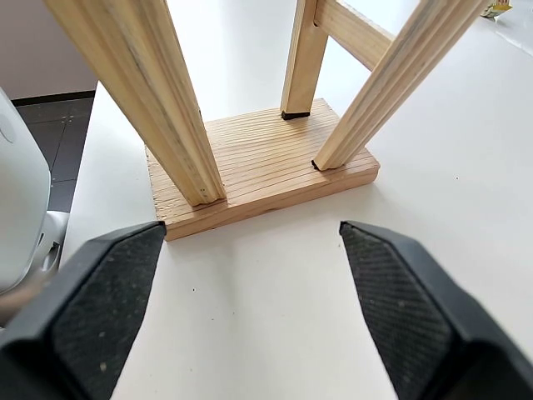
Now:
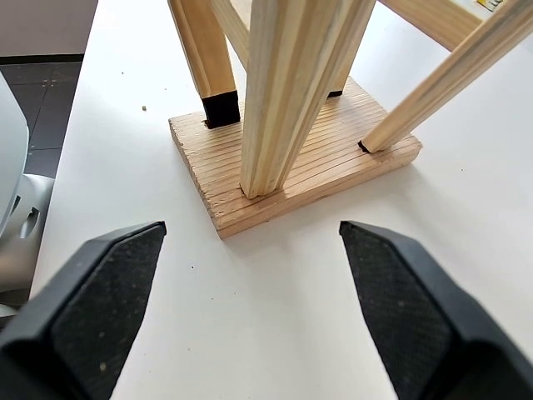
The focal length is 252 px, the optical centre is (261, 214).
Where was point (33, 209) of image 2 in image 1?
[54, 243]
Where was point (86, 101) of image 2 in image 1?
[99, 145]
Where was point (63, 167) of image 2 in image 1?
[80, 205]
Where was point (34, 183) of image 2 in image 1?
[55, 220]
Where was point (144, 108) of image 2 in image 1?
hidden
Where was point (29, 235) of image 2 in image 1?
[50, 267]
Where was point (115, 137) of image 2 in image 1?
[123, 175]
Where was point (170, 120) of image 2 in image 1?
hidden
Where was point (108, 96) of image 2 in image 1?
[118, 139]
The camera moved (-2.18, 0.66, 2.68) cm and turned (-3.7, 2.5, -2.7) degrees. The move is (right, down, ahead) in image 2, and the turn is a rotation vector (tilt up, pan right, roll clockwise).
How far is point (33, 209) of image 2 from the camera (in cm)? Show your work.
Same point in image 1: (54, 243)
Lens distortion: small
Without the rotation = (54, 243) rotated by (3.7, -2.5, 2.7) degrees = (35, 217)
Disparity in y = 217 - 209 = 8 px, too small to triangulate
Depth by eye ≈ 20.6 cm
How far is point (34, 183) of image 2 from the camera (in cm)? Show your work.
Same point in image 1: (55, 220)
Lens distortion: small
Without the rotation = (55, 220) rotated by (3.7, -2.5, 2.7) degrees = (36, 193)
Disparity in y = 193 - 183 = 10 px
Pixels from centre = 193 - 214 = -21 px
Depth = (focal length × move down - pixels from centre × move ahead) / disparity = (252 × 0.66 - (-21) × 2.68) / 10 = (166.32 - (-56.28)) / 10 = 222.6 / 10 = 22.3 cm
